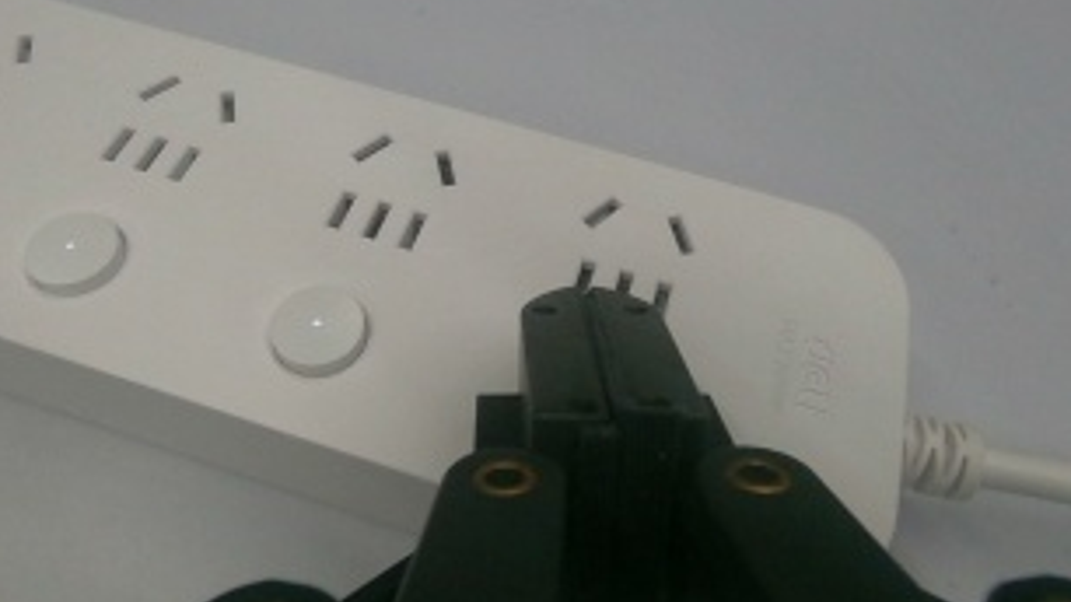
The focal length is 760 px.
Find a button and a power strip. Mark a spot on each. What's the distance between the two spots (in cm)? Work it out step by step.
Button: at (316, 330), depth ≈ 11.3 cm
Power strip: at (225, 246), depth ≈ 12.1 cm
Offset in the image plane ≈ 2.1 cm
Depth offset = 12.1 - 11.3 = 0.8 cm
Distance = sqrt(offset in the image plane^2 + depth offset^2) = sqrt(2.1^2 + 0.8^2) = 2.2 cm
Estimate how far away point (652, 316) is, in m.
0.090
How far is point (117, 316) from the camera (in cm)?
11.4
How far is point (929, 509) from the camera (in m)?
0.137
